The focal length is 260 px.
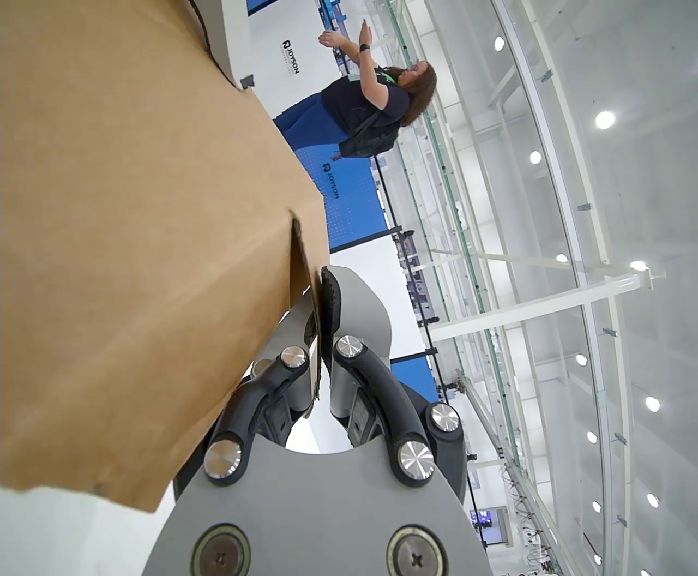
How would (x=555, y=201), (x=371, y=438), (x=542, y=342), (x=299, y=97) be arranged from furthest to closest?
(x=542, y=342) → (x=555, y=201) → (x=299, y=97) → (x=371, y=438)

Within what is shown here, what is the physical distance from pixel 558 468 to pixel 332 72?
767.5cm

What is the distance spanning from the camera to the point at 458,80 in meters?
4.362

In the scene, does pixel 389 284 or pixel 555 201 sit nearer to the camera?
pixel 389 284

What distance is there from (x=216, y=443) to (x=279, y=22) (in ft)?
13.435

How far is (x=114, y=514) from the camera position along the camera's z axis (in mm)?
195

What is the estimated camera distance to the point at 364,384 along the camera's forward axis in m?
0.078

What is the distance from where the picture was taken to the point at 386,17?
175.00 inches

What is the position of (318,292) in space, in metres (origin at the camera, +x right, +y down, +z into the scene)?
(-0.006, 0.004, 0.117)

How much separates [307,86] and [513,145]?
367.9cm

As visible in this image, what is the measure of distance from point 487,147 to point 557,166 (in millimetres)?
1415

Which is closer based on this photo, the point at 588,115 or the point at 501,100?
the point at 588,115

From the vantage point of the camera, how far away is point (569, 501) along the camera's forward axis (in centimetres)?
458.3

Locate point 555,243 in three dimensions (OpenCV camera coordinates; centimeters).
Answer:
(360.0, -65.3, 395.3)

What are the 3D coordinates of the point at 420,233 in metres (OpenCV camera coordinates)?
(1.738, -0.985, 5.125)

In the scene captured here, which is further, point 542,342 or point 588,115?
point 542,342

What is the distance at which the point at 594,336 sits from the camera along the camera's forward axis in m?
3.309

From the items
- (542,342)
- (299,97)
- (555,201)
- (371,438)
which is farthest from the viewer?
(542,342)

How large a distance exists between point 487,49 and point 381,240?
4.107m

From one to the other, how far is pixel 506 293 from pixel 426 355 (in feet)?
9.938

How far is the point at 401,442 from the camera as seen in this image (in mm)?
61

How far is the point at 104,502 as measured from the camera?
193mm

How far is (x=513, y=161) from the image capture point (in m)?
4.354
